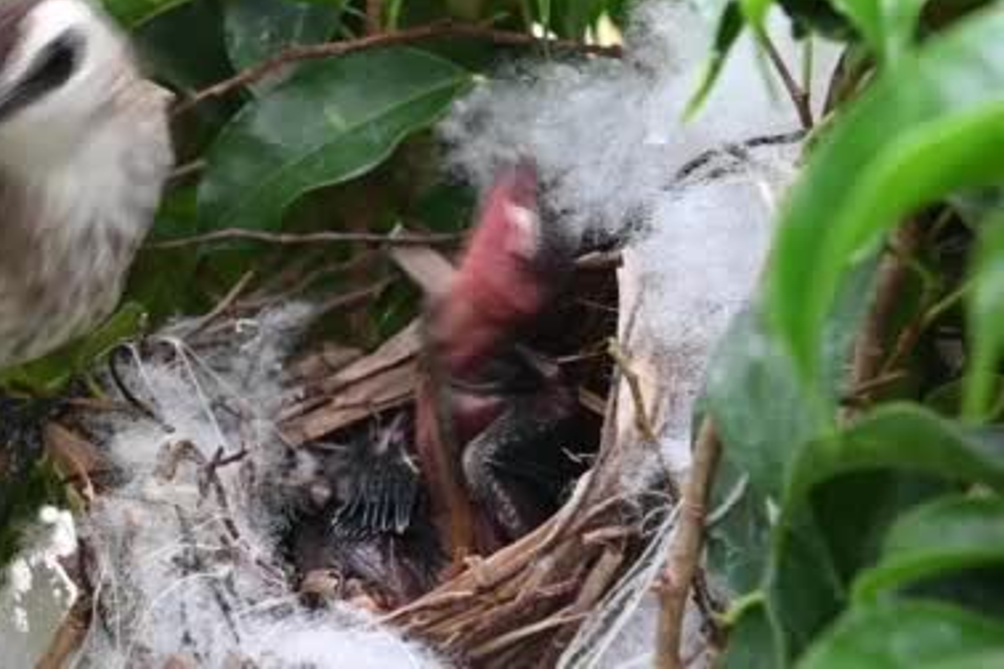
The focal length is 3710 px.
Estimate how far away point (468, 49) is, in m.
0.858
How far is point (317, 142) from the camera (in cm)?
82.5
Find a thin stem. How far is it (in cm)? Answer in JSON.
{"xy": [383, 41], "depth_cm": 83.2}
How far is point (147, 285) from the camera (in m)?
0.921
